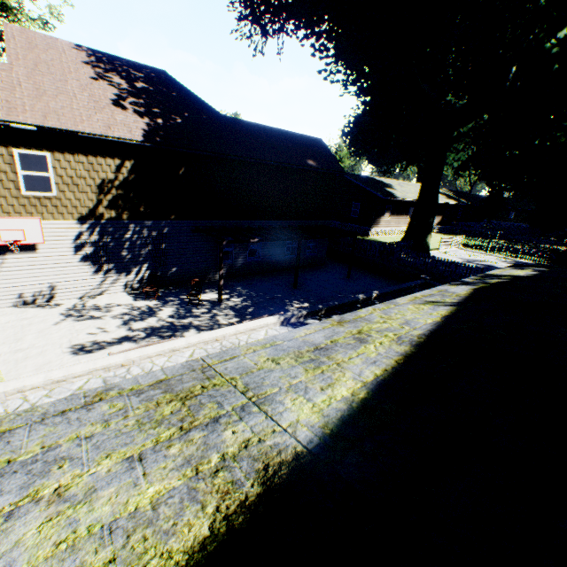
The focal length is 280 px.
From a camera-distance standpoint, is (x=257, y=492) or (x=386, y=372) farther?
(x=386, y=372)

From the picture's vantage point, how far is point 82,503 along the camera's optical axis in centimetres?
130

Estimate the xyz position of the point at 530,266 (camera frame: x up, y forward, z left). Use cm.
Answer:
(51, 830, -722)

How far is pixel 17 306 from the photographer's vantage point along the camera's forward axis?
11.8 m

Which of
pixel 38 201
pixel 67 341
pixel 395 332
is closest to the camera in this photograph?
pixel 395 332

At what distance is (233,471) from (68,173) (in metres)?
14.1

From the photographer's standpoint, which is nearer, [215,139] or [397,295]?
[397,295]

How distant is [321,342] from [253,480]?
1.83 m

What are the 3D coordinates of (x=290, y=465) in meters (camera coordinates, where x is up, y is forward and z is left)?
(-0.95, 1.48, -0.03)

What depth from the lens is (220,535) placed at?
114 centimetres

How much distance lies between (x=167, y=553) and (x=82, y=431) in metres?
1.10

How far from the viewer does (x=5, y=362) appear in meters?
8.42

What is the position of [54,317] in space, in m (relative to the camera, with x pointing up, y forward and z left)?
(-1.34, 11.16, 9.01)

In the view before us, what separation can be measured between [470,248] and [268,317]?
28596 mm

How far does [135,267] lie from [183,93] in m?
10.4

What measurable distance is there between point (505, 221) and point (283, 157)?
7345 cm

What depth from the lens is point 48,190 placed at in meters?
15.0

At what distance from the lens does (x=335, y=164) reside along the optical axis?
20.3 meters

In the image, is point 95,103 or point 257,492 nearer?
point 257,492

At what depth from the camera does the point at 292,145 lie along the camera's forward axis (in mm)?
18844

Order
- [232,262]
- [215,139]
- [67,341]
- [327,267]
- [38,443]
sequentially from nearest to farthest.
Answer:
[38,443] → [67,341] → [215,139] → [232,262] → [327,267]

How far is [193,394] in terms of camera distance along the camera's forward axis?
2168 millimetres

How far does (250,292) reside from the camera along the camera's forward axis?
15.5 metres
